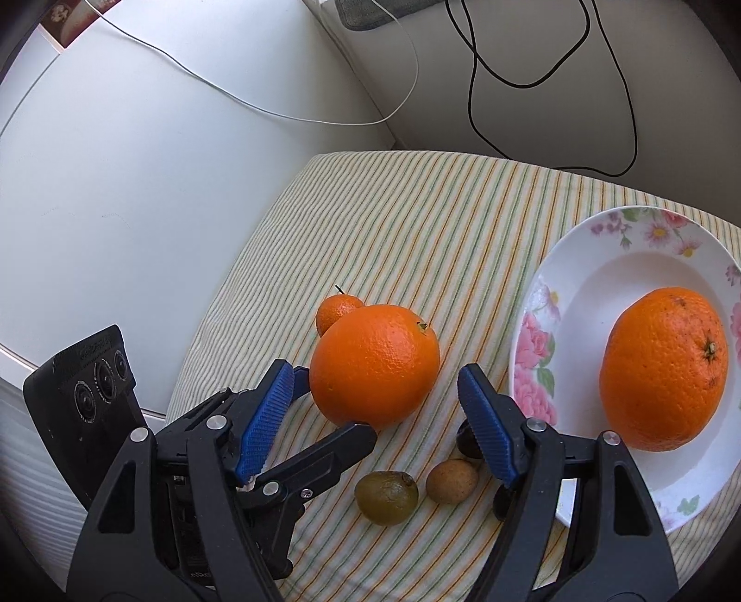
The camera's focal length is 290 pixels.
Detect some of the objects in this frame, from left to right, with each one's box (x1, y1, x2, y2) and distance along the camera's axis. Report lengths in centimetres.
- orange fruit: [309, 305, 440, 430], 12.2 cm
- orange fruit: [316, 293, 364, 337], 18.0 cm
- green olive: [355, 471, 419, 527], 11.3 cm
- brown round nut: [426, 459, 478, 505], 11.0 cm
- black olive: [456, 420, 483, 459], 11.8 cm
- black olive: [493, 485, 512, 521], 9.8 cm

